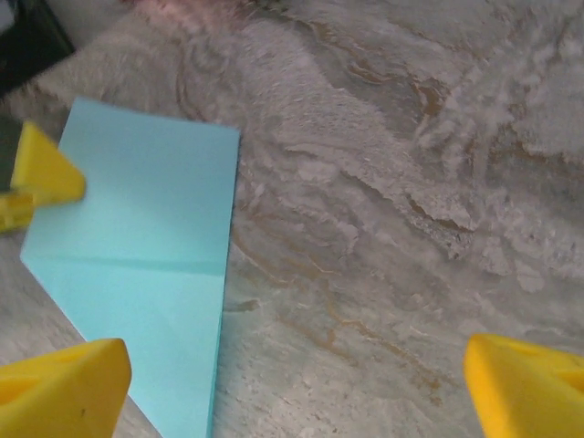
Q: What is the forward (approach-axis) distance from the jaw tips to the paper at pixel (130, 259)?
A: Close to 0.091 metres.
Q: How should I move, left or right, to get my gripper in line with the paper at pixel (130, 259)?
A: Left, I think.
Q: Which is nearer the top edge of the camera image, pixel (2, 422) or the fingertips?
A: The fingertips are closer to the top edge than pixel (2, 422).
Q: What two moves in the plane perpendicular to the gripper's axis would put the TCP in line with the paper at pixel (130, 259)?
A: You'd move 0.086 metres to the left and 0.027 metres down.
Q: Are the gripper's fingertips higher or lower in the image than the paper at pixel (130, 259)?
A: The gripper's fingertips are lower in the image.
